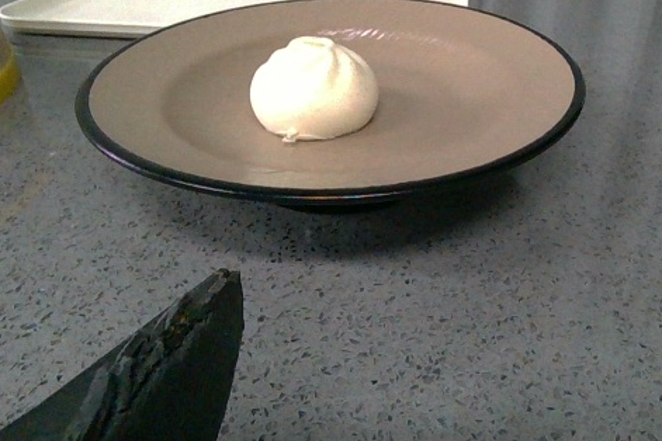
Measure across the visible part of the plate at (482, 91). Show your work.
Real size ≈ 20.2 cm
Edge pixels: (78, 113), (583, 89)
Apparent size = √((583 − 78)² + (113 − 89)²) = 506 px
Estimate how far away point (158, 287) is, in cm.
20.0
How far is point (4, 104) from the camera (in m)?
0.329
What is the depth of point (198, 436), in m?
0.085
